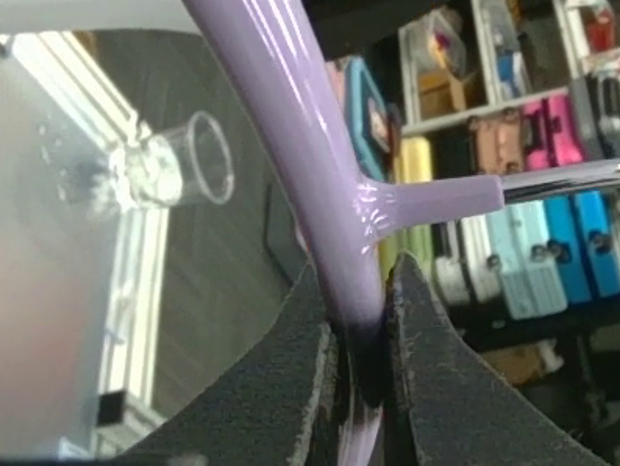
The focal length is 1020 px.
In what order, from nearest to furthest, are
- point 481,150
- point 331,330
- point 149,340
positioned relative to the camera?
1. point 331,330
2. point 149,340
3. point 481,150

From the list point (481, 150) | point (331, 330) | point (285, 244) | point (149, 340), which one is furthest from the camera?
point (481, 150)

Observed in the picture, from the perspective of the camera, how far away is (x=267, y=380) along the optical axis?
0.094m

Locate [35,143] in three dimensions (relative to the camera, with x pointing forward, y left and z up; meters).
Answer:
(0.866, 0.231, 0.077)

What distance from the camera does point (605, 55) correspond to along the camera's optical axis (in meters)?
4.496

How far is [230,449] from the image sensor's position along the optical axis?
0.255 feet

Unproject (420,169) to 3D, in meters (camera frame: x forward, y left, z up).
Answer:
(4.447, -0.492, 0.282)

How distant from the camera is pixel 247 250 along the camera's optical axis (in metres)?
3.508

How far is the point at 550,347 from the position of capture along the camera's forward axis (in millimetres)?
4384

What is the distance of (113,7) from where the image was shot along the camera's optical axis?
0.483m

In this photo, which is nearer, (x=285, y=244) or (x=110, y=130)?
(x=110, y=130)

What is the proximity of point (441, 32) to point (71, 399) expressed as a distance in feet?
14.226

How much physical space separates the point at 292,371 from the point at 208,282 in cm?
307.2

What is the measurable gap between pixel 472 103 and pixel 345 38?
4.265 m

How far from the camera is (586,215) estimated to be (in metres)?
4.080

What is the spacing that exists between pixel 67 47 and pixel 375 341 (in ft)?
2.944

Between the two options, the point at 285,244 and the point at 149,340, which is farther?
the point at 285,244

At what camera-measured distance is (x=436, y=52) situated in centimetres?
483.5

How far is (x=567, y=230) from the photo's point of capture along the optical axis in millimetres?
4082

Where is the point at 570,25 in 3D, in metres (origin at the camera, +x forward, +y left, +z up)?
(4.572, -1.210, 0.957)

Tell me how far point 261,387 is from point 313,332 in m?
0.015

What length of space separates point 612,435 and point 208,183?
3.670 metres

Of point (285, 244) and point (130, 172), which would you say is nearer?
point (130, 172)
